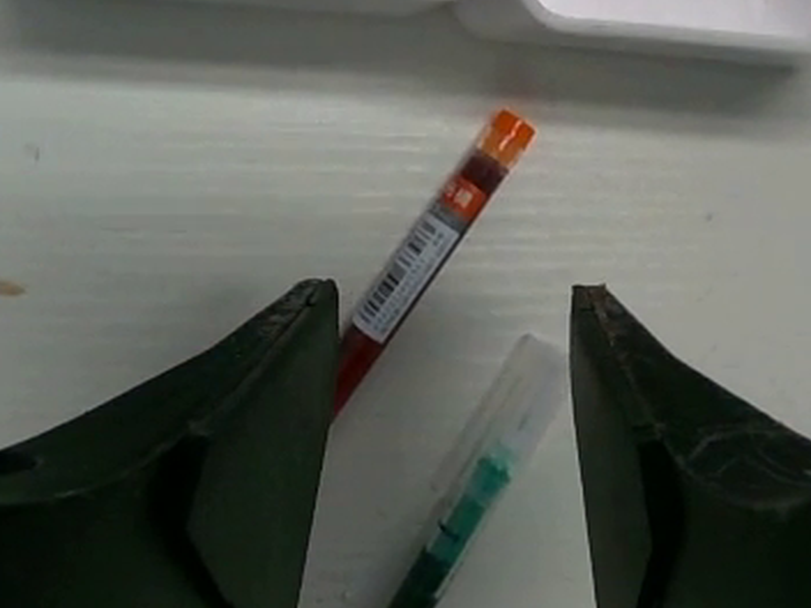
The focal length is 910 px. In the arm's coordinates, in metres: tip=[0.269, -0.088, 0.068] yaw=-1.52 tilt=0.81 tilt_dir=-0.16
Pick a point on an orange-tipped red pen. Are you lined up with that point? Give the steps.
Orange-tipped red pen: at (450, 215)
Where the gripper would land if lowered vertically: (408, 255)
Offset right in the image ≈ 0.009 m
Offset up in the image ≈ 0.009 m
Image right, in the arm's axes = (cos(yaw), sin(yaw)) = (cos(-1.52), sin(-1.52)) = (0.051, -0.999)
Image up, in the arm's axes = (-sin(yaw), cos(yaw)) = (0.999, 0.051)
Move = offset right * image right + offset up * image up = 0.009 * (0.051, -0.999) + 0.009 * (0.999, 0.051) = (0.009, -0.009) m
New position = tip + move = (0.269, -0.088) + (0.009, -0.009) = (0.278, -0.097) m
Distance to move = sqrt(0.009^2 + (-0.009)^2) = 0.013 m
Lined up (within 0.02 m)? 0.013 < 0.02, so yes
